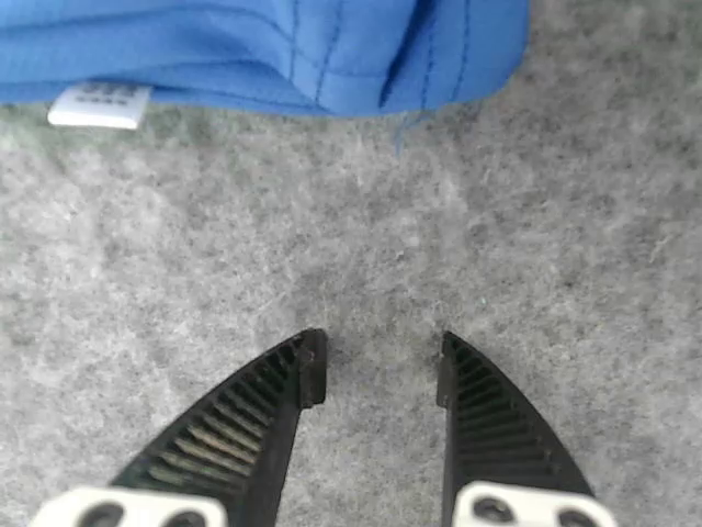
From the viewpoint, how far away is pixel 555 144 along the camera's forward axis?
0.360 feet

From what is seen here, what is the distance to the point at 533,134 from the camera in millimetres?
109

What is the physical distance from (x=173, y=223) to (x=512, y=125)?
7.9 centimetres

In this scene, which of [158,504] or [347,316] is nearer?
[158,504]

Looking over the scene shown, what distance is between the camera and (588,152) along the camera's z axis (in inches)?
4.34

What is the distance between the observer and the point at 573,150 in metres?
0.110

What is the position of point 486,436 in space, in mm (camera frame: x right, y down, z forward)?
(23, 32, 93)

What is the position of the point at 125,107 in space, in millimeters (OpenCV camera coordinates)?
(-42, -28, 89)

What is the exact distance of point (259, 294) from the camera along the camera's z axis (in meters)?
0.118

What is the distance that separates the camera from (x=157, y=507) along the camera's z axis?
7.0 cm

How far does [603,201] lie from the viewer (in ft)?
0.372

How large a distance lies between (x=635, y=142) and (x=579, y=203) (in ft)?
0.057

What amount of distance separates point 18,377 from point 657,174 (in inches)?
6.26

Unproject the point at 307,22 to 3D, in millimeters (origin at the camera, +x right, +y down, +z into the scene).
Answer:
(-8, -38, 78)

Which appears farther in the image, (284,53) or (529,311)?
(529,311)

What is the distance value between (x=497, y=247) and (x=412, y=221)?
2.1 cm

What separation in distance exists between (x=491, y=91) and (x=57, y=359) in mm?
117

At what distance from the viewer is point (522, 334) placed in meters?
0.122

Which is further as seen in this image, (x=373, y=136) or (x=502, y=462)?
(x=373, y=136)

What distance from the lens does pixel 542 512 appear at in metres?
0.074

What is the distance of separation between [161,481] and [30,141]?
7.9 cm
